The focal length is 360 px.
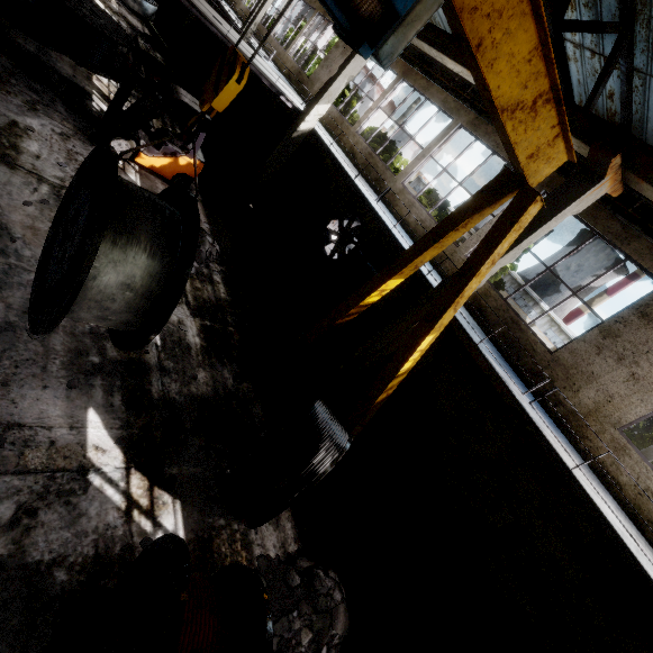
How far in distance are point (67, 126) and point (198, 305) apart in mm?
6001

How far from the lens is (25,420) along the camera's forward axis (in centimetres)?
445

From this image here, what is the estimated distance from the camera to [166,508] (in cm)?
505

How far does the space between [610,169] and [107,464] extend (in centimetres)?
914

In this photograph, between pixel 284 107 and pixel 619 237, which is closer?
pixel 619 237

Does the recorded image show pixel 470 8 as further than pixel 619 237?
No

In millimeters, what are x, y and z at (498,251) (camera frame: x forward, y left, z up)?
(5848, -2766, 1216)

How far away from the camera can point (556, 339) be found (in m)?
61.3

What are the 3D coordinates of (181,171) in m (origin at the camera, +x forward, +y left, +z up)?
(10.85, 4.44, 4.74)

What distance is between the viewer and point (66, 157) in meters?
8.29

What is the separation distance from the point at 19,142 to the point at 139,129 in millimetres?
3464

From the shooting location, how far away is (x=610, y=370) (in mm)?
8137

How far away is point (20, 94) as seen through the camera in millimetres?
8521

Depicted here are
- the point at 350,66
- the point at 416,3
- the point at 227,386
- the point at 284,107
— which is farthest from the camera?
the point at 284,107

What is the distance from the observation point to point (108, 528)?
14.4 feet

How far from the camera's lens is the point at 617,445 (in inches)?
306

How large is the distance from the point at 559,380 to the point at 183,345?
860 centimetres

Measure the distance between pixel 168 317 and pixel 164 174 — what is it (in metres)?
9.00

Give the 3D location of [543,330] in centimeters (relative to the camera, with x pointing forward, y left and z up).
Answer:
(4836, -2872, -58)

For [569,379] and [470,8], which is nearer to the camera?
[470,8]

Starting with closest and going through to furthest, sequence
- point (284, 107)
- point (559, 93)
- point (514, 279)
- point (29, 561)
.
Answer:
1. point (29, 561)
2. point (559, 93)
3. point (284, 107)
4. point (514, 279)

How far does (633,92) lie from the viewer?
7656mm

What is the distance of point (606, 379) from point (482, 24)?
776 centimetres
